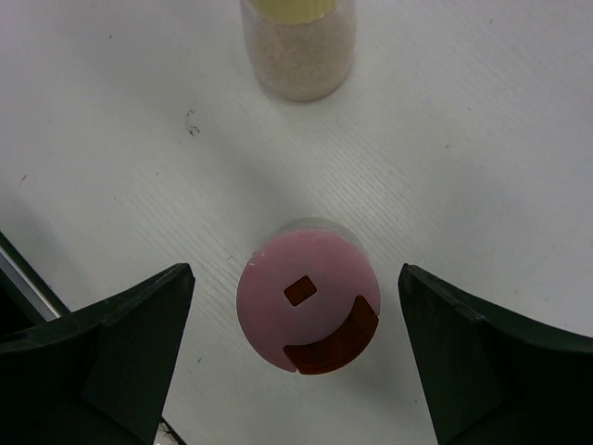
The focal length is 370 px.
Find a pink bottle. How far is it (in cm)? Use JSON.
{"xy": [306, 301], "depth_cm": 11.4}
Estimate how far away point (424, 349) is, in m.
0.116
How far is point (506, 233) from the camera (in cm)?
21.2
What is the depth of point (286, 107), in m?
0.224
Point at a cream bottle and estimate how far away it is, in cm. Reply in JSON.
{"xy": [297, 46], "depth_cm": 16.3}
